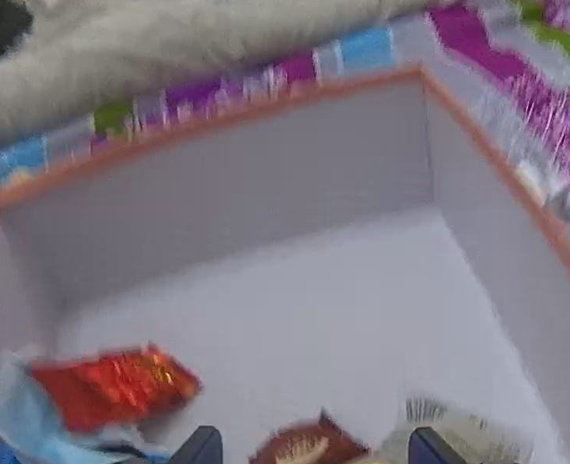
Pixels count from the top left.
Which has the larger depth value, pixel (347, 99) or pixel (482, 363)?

Pixel (347, 99), I'd say.

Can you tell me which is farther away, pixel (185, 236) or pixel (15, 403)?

Pixel (185, 236), it's more distant.

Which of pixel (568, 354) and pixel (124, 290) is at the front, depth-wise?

Closer: pixel (568, 354)

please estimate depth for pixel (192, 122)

Pixel (192, 122) sits about 36.7 centimetres away.

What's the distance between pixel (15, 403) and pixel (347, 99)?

Somewhere around 26.6 centimetres.

